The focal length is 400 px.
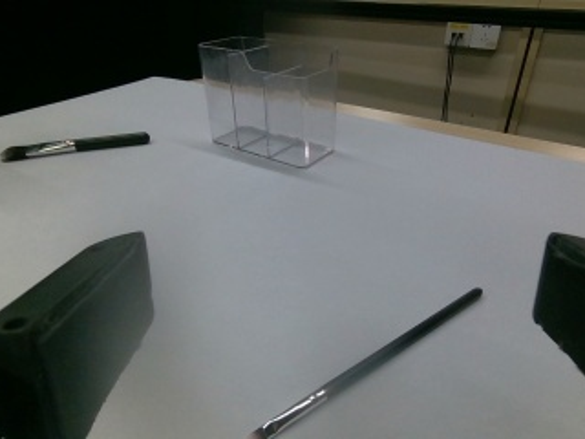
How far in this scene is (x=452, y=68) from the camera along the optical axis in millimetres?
1386

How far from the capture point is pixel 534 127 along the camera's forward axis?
1329mm

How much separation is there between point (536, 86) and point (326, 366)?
56.54 inches

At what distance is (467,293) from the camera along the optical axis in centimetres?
22.6

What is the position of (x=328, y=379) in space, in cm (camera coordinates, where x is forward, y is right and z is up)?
(18.6, 1.7, -7.5)

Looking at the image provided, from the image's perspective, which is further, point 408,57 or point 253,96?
point 408,57

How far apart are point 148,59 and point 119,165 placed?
31.03 inches

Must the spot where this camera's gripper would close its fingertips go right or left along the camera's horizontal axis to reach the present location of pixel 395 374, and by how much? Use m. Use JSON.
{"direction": "right", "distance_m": 0.036}

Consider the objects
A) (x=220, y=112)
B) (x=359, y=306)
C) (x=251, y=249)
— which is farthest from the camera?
(x=220, y=112)

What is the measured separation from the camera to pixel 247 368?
193 millimetres

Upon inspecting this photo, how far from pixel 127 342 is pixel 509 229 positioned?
279 mm

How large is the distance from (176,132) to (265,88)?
0.520 ft

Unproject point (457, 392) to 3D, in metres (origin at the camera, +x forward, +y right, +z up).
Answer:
(0.177, 0.075, -0.079)

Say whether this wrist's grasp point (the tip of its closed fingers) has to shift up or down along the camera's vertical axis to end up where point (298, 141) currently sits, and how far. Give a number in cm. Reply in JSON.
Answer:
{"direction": "up", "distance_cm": 7.7}

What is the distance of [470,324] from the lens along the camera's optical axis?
210 millimetres

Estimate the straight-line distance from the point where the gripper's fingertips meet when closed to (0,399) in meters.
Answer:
0.079

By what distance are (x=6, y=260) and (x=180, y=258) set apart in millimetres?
117

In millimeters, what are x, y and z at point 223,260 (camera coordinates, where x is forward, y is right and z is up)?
(264, -45, -27)

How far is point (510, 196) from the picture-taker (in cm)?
32.2

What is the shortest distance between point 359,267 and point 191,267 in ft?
0.356

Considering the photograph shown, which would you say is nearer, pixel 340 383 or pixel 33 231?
pixel 340 383

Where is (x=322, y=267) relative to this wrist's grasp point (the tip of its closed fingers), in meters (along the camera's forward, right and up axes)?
(0.143, 0.007, -0.025)

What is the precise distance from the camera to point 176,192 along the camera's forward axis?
34.5 centimetres

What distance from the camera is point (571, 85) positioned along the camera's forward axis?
3.997 feet

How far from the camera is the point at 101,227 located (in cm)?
30.2

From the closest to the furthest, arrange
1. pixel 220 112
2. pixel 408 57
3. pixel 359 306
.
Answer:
1. pixel 359 306
2. pixel 220 112
3. pixel 408 57

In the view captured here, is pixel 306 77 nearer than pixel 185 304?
No
